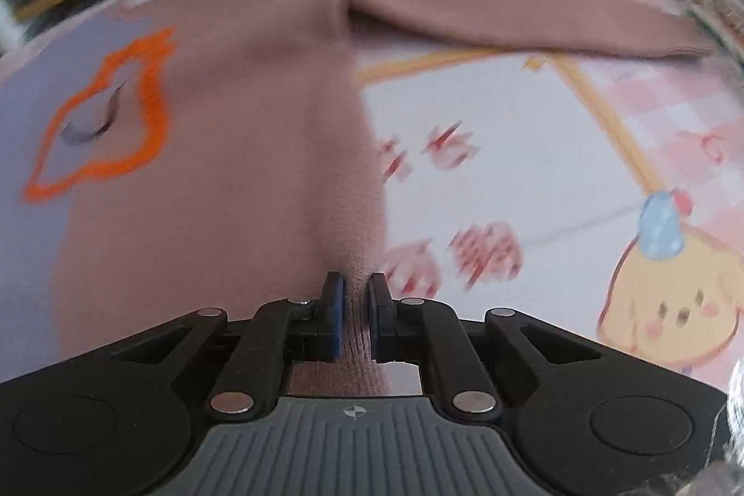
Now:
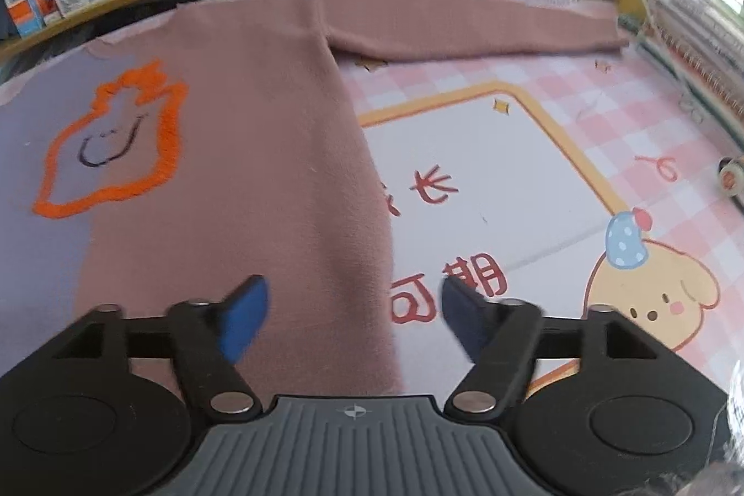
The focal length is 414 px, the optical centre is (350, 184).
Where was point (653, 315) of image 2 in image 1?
[685, 314]
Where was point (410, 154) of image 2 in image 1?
[428, 110]
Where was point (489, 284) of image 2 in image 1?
[503, 259]
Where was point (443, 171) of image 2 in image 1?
[465, 128]
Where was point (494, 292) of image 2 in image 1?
[506, 269]
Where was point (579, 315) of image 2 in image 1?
[603, 305]
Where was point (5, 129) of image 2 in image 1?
[26, 85]
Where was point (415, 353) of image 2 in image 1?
hidden
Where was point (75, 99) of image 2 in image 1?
[93, 53]
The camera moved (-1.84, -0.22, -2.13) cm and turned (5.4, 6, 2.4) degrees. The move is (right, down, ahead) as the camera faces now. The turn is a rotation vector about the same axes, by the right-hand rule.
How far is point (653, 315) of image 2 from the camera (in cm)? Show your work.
In image 1: (685, 314)
Lens distortion: too large to triangulate
Depth by eye ≈ 16.2 cm
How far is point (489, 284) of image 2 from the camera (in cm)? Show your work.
In image 1: (503, 259)
Lens distortion: too large to triangulate
Depth by eye ≈ 19.0 cm
